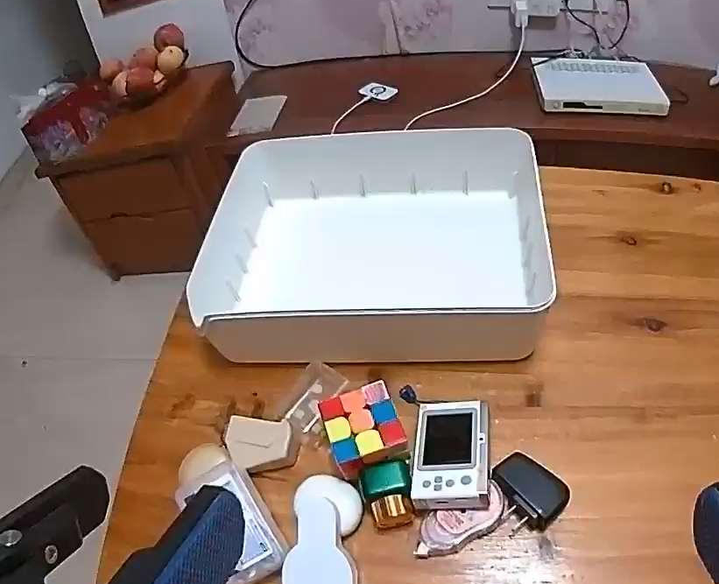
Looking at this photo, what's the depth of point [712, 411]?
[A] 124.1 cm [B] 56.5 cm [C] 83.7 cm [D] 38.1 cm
[D]
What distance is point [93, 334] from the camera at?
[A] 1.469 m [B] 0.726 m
[A]
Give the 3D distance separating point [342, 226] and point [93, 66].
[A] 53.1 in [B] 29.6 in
[A]
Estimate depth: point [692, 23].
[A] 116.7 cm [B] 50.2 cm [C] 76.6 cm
[A]
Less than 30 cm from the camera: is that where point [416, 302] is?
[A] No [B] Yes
[A]
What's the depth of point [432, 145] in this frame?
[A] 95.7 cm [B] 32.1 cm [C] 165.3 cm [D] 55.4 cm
[D]
